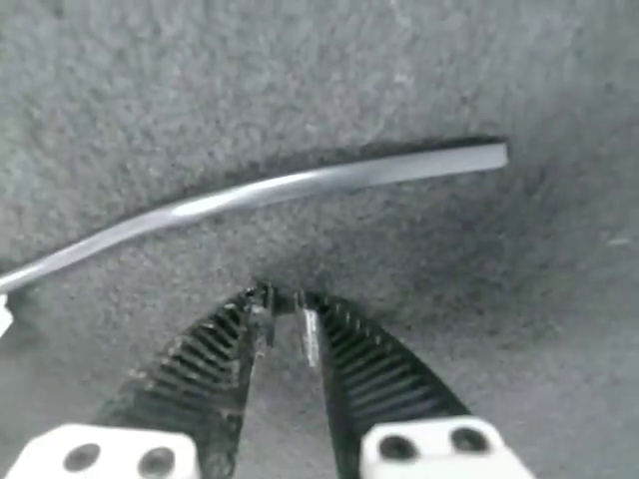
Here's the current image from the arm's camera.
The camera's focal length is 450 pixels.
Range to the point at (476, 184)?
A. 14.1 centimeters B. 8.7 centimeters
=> B.
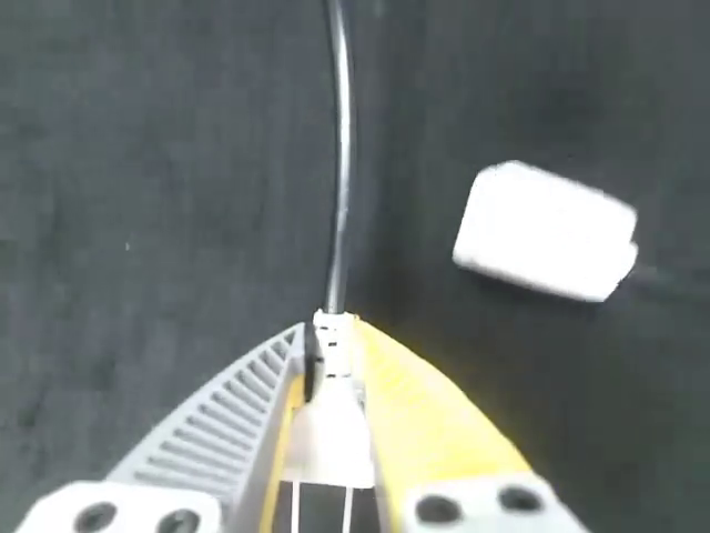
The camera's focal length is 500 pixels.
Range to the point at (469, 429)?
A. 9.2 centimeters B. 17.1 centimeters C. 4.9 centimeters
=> A.
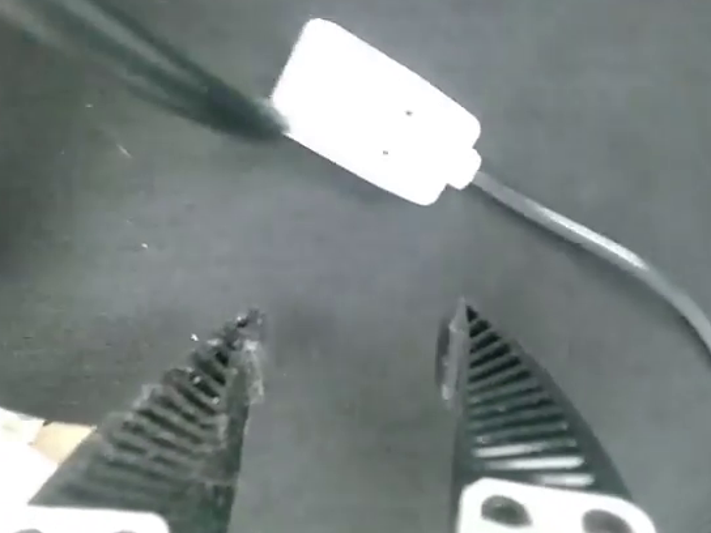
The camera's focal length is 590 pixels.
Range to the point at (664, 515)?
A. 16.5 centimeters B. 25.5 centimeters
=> B.
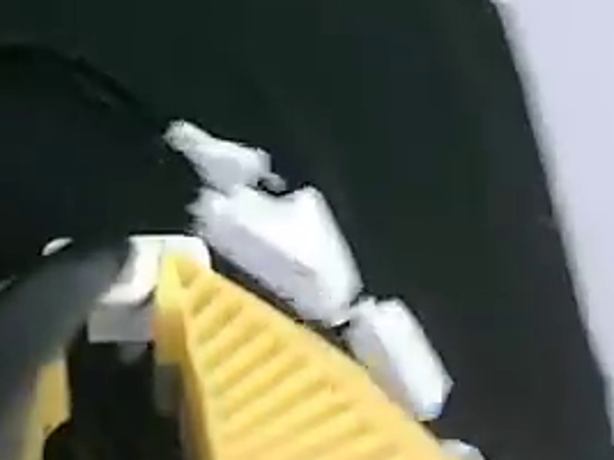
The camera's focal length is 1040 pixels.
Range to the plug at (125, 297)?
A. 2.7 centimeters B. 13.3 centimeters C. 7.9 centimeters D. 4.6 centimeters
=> B.
